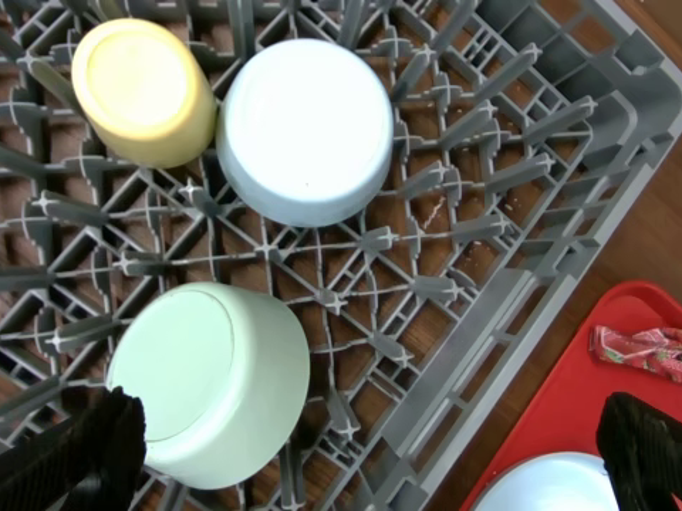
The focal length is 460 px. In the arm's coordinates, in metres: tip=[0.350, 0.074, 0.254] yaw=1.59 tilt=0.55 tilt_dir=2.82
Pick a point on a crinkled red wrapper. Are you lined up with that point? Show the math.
Crinkled red wrapper: at (672, 352)
Where the gripper would land: (306, 328)
Offset right in the picture: about 0.325 m
Offset up in the picture: about -0.032 m
Picture right, in the arm's axes = (cos(yaw), sin(yaw)) = (cos(1.59), sin(1.59)) = (-0.019, 1.000)
Picture up, in the arm's axes = (-sin(yaw), cos(yaw)) = (-1.000, -0.019)
Move = offset right * picture right + offset up * picture up = 0.325 * (-0.019, 1.000) + (-0.032) * (-1.000, -0.019) = (0.026, 0.326) m
New position = tip + move = (0.350, 0.074) + (0.026, 0.326) = (0.376, 0.400) m
Distance to move = sqrt(0.026^2 + 0.326^2) = 0.327 m
Lined up (within 0.02 m)? 0.327 >= 0.02, so no
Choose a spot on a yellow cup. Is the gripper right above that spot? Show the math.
Yellow cup: at (141, 87)
Where the gripper would land: (306, 328)
Offset right in the picture: about -0.085 m
Offset up in the picture: about 0.121 m
Picture right, in the arm's axes = (cos(yaw), sin(yaw)) = (cos(1.59), sin(1.59)) = (-0.019, 1.000)
Picture up, in the arm's axes = (-sin(yaw), cos(yaw)) = (-1.000, -0.019)
Move = offset right * picture right + offset up * picture up = -0.085 * (-0.019, 1.000) + 0.121 * (-1.000, -0.019) = (-0.119, -0.087) m
New position = tip + move = (0.350, 0.074) + (-0.119, -0.087) = (0.231, -0.013) m
Distance to move = sqrt((-0.119)^2 + (-0.087)^2) = 0.147 m
Lined up (within 0.02 m)? 0.147 >= 0.02, so no
